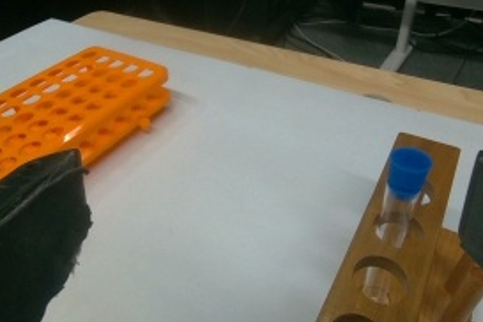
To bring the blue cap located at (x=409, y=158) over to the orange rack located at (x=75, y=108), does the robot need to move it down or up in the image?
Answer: up
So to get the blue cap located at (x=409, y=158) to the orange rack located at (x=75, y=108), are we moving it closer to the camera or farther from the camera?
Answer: farther
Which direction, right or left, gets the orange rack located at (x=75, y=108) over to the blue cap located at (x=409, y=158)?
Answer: right
